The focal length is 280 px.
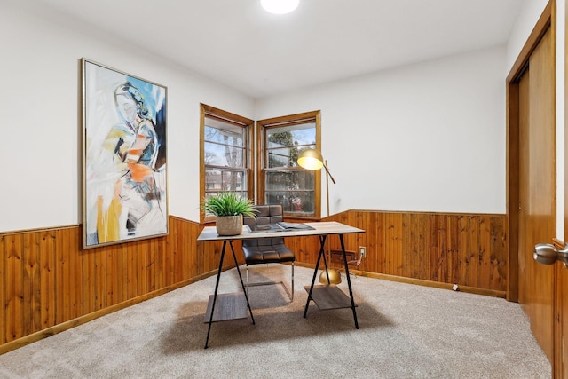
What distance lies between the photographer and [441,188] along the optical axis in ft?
10.4

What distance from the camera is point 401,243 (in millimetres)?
3396

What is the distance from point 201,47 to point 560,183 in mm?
3048

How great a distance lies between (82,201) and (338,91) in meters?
3.16

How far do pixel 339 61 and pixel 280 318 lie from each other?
9.12 ft

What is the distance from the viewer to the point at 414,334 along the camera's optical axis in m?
2.17

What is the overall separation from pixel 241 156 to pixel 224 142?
16.3 inches

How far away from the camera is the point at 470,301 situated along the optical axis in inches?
110

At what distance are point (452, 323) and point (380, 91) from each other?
8.57 feet

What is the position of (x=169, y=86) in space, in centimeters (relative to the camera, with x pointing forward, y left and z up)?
(316, 127, 115)

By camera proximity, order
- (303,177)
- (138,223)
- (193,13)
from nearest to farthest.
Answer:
(193,13), (138,223), (303,177)

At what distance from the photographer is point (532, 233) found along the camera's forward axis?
86.0 inches

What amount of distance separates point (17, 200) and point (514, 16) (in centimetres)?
416

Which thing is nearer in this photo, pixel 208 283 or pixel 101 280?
pixel 101 280

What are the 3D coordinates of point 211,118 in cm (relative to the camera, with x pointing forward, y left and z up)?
(386, 98, 96)

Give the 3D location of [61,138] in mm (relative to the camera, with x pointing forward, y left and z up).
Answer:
(2266, 1772, 403)

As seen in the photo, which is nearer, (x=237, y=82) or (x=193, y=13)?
(x=193, y=13)

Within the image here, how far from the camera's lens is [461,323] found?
2.34 meters

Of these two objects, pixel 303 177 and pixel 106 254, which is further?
pixel 303 177

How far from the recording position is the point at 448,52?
306 cm

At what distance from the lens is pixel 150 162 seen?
114 inches

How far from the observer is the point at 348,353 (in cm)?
193

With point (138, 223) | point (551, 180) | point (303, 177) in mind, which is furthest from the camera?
point (303, 177)
